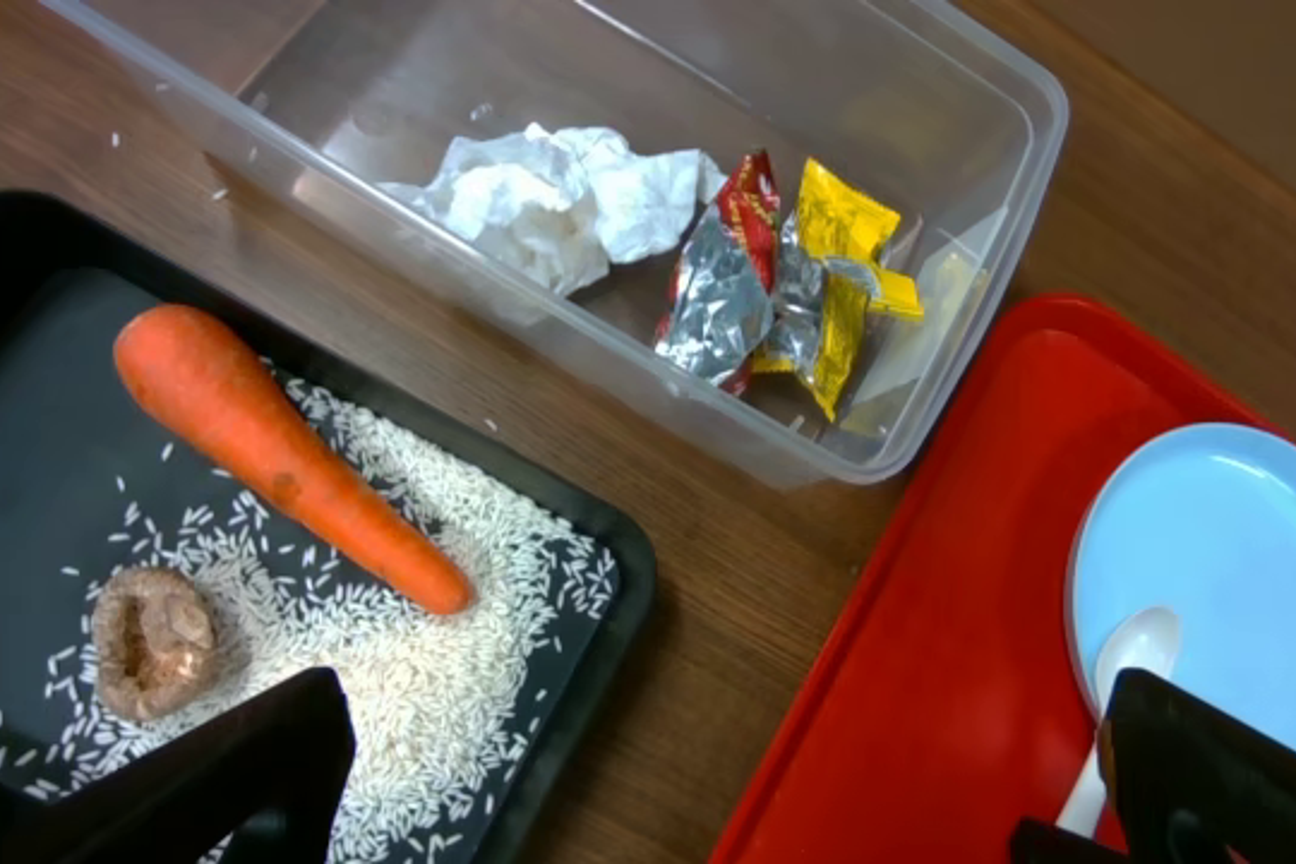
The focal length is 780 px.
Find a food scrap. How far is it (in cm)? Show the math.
Location: (150, 646)
Endpoints: (155, 566), (163, 717)
Apparent size = √((163 − 155)² + (717 − 566)²) = 151 px
Real size ≈ 4.9 cm
Distance from the camera = focal length × real size / apparent size = 780 × 4.9 / 151 = 25.3 cm
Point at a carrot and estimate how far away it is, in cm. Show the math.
Location: (289, 457)
Endpoints: (125, 325), (466, 577)
Apparent size = √((466 − 125)² + (577 − 325)²) = 424 px
Real size ≈ 14.4 cm
Distance from the camera = focal length × real size / apparent size = 780 × 14.4 / 424 = 26.5 cm
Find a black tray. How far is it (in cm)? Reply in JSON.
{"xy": [34, 265], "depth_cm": 28.8}
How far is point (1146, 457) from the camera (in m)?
0.37
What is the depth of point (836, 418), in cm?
33.9
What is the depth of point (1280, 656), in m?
0.37
